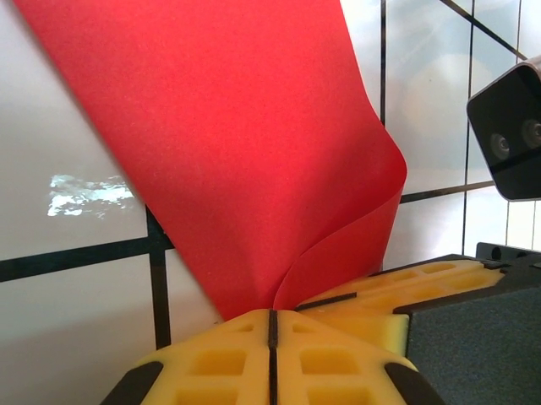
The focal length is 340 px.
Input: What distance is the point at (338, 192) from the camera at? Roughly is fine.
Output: About 12 centimetres.
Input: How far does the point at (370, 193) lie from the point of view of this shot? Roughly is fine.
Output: Roughly 13 centimetres from the viewpoint.
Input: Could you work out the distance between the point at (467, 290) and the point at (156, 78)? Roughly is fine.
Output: They're about 9 centimetres apart.
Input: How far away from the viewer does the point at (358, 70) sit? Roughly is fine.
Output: About 12 centimetres from the camera.
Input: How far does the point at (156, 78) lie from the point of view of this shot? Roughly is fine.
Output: It's about 8 centimetres away.
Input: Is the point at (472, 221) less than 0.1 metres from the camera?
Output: Nope.
